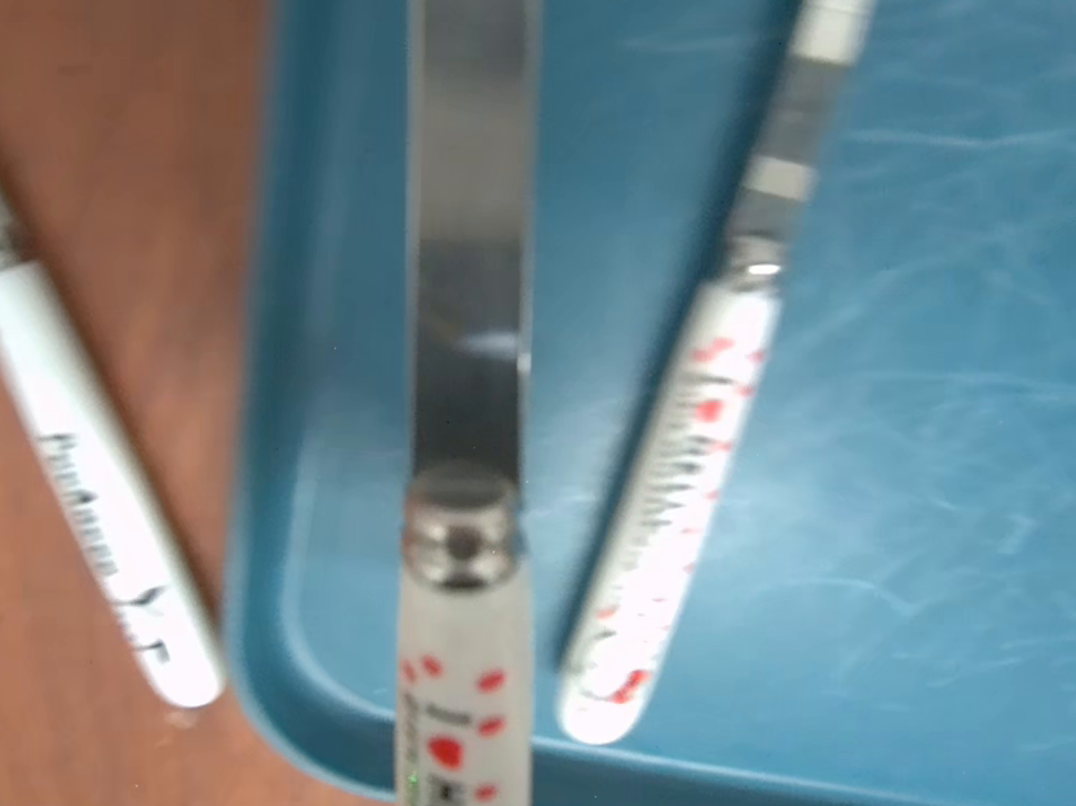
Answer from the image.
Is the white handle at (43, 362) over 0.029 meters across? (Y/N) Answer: N
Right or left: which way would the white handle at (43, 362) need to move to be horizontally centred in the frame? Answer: right
